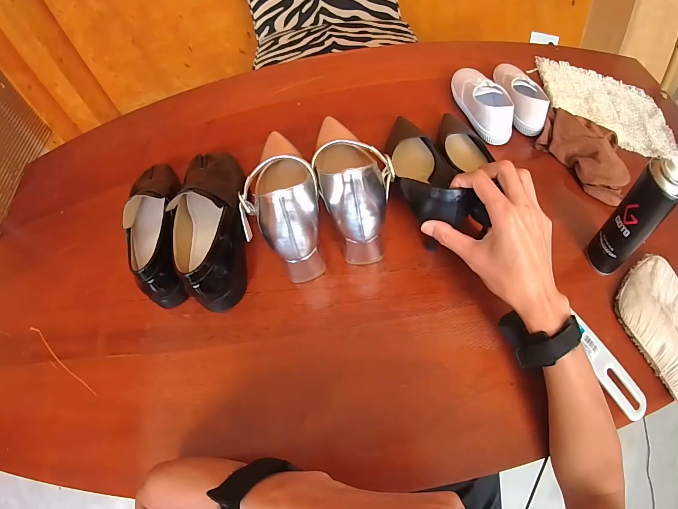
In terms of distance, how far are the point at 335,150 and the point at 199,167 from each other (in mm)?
200

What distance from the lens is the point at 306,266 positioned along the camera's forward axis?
43.9 centimetres

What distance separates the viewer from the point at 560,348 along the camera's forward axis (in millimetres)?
278

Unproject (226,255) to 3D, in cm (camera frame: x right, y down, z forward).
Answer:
(-13.2, 0.0, 42.1)

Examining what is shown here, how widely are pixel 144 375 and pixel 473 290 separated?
418 millimetres

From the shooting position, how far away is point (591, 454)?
24.3 cm

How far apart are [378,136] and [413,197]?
18.5cm

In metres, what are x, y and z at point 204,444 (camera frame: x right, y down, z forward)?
(-0.150, 0.214, 0.358)

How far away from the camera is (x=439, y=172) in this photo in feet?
1.55

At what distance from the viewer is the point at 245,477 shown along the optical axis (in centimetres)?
19.8

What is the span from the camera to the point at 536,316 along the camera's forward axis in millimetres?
292

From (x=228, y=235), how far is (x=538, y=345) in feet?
1.19

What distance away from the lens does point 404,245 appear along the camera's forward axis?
1.494ft

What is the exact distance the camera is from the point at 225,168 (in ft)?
1.68

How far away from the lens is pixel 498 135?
19.50 inches

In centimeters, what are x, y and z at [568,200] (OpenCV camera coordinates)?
(33.8, -8.6, 46.2)

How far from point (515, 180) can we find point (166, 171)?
49.4cm
